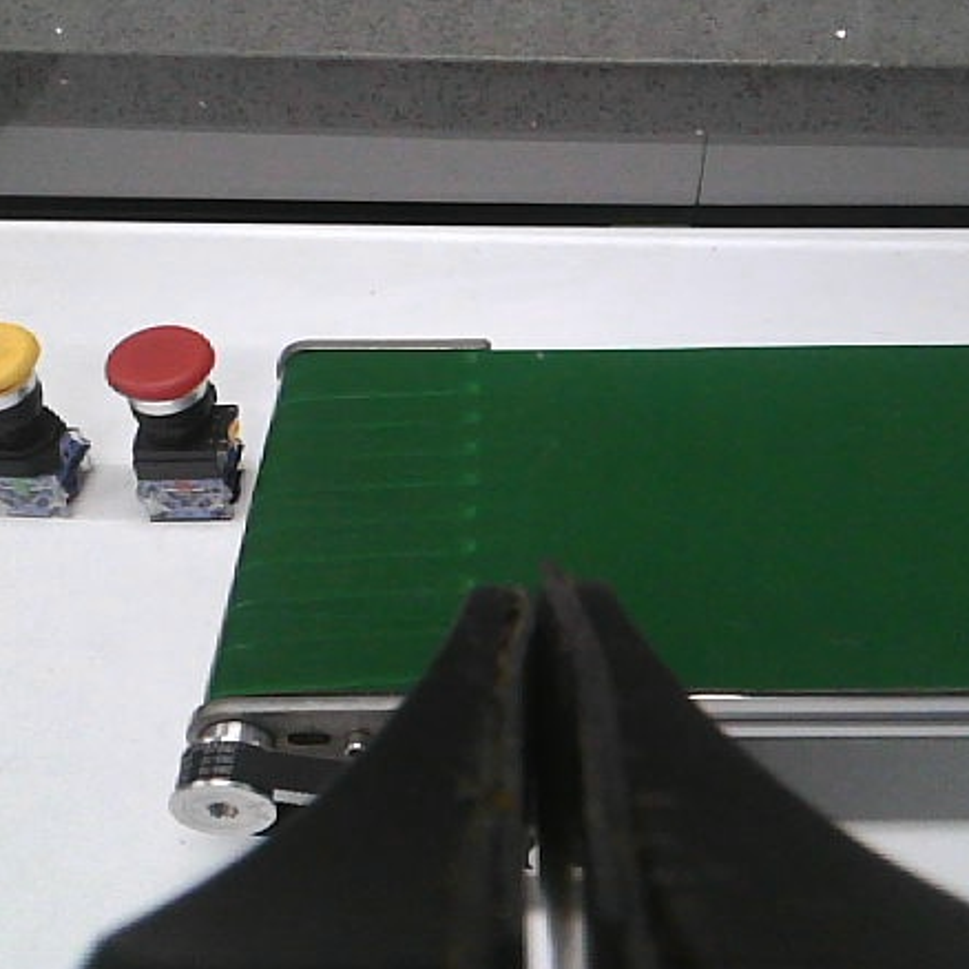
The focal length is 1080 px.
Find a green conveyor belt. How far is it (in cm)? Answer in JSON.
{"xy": [943, 516], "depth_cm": 34.8}
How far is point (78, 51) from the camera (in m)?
0.531
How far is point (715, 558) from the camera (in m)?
0.336
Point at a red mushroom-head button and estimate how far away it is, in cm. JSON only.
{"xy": [162, 361], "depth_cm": 39.5}
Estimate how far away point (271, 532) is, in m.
0.344
